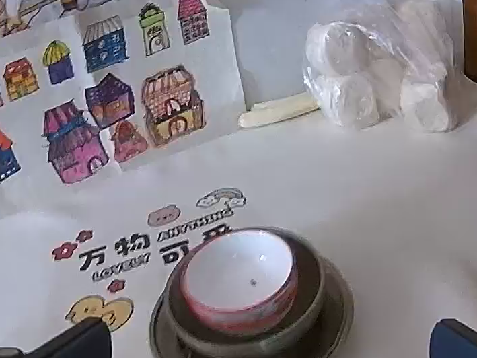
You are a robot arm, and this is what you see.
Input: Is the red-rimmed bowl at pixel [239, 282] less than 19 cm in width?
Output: Yes
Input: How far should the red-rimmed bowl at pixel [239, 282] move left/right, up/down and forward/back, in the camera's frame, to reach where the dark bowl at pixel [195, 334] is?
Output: Left: 3.2 cm, then down: 3.5 cm, then back: 3.0 cm
